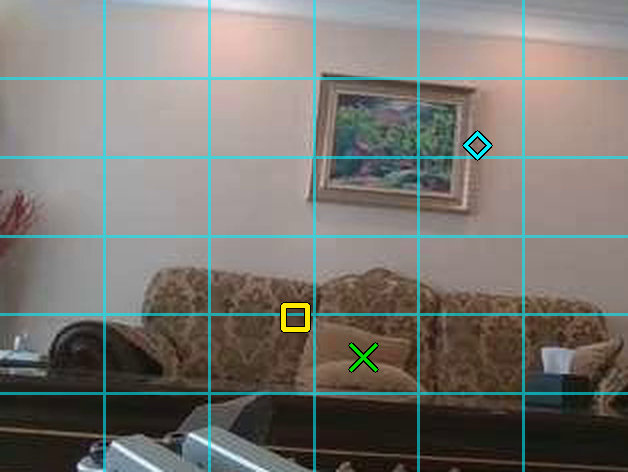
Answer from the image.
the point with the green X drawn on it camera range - 326 cm
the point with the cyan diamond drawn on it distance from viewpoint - 381 cm
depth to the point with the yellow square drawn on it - 342 cm
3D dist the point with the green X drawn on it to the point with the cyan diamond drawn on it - 126 cm
